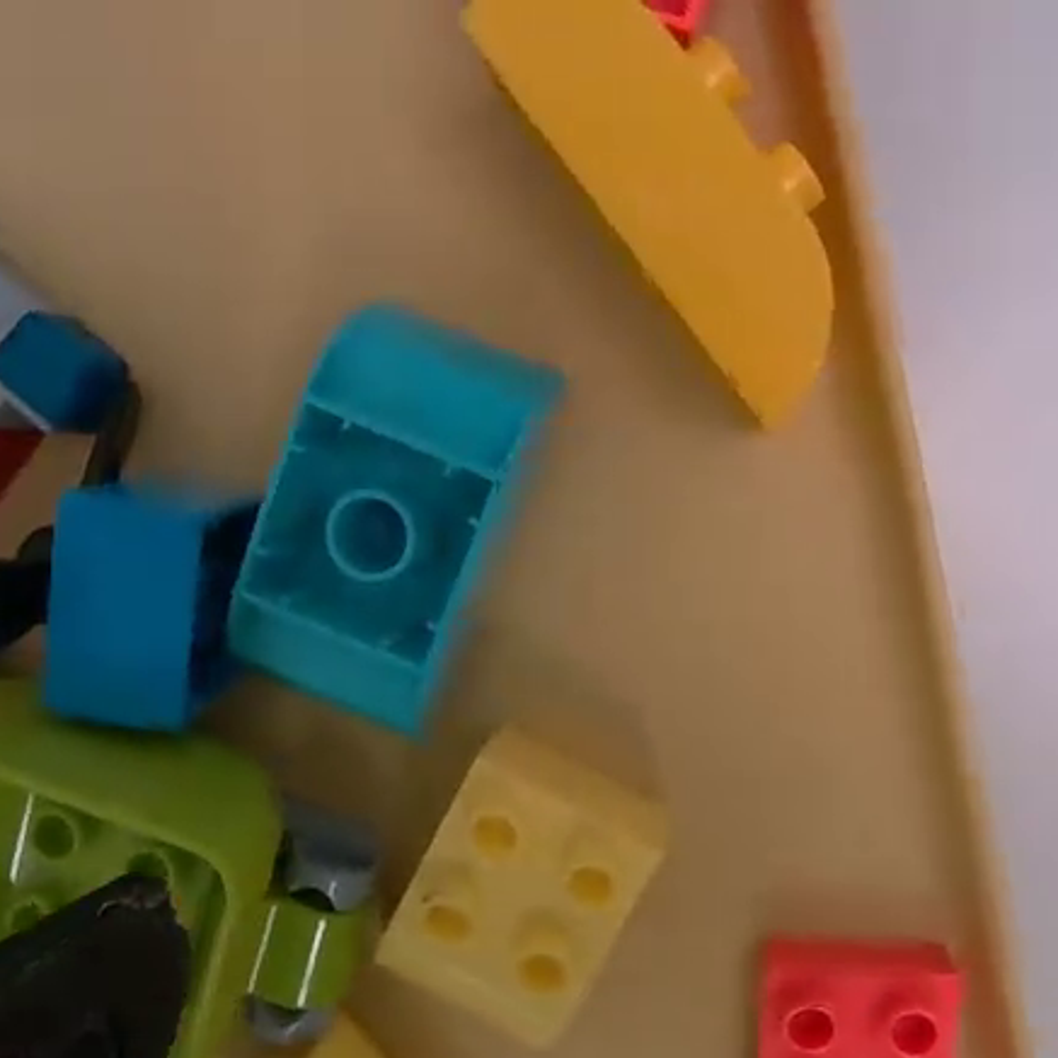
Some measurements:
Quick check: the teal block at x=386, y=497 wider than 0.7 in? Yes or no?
Yes
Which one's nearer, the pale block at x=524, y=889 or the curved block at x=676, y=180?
curved block
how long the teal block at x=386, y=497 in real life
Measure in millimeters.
59
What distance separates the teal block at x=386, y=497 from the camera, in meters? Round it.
0.14
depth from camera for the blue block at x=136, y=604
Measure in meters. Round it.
0.13
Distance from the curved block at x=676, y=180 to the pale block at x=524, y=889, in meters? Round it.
0.10
